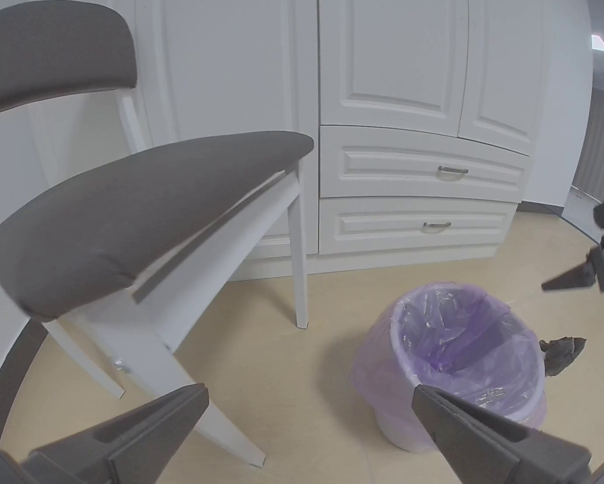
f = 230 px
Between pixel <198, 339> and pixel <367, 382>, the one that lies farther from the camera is pixel <198, 339>.
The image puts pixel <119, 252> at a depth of 6.9 cm.
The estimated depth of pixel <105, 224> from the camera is 7.6 cm.
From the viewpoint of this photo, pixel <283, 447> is 30.3 cm away.
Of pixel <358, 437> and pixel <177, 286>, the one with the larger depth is pixel <358, 437>.
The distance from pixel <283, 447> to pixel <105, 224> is 44.0 cm.
